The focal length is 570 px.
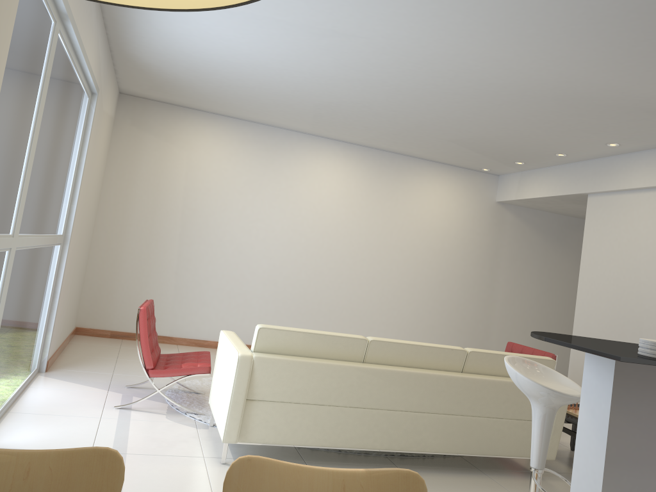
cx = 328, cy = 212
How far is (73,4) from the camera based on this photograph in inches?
142

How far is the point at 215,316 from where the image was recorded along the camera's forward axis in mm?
7768

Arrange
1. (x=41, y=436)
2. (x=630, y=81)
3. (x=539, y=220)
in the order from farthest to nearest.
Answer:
(x=539, y=220), (x=630, y=81), (x=41, y=436)

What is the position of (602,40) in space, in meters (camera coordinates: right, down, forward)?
(1.90, -1.19, 3.93)

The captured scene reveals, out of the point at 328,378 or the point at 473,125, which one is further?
the point at 473,125

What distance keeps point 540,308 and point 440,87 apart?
5380mm

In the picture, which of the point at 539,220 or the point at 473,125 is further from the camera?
the point at 539,220

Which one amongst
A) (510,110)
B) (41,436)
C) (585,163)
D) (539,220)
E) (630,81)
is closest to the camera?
(41,436)

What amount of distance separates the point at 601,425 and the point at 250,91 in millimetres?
5054

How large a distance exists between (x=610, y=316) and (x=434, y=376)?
3.71 m

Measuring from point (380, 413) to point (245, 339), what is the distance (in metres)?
4.25

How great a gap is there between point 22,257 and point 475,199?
22.6ft

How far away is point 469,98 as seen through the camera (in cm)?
562

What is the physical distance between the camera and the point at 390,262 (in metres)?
8.56

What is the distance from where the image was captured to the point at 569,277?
9.53 m

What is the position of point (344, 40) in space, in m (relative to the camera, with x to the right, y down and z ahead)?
(0.13, -1.40, 4.61)

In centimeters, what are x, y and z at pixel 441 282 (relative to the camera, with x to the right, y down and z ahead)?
(176, 109, 881)

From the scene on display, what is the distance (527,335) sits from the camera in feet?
30.3

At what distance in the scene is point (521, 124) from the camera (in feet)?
20.4

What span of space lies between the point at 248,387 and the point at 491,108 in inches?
149

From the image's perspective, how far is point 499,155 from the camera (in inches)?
307

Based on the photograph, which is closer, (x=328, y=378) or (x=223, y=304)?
(x=328, y=378)

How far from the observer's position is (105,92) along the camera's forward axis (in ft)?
19.7
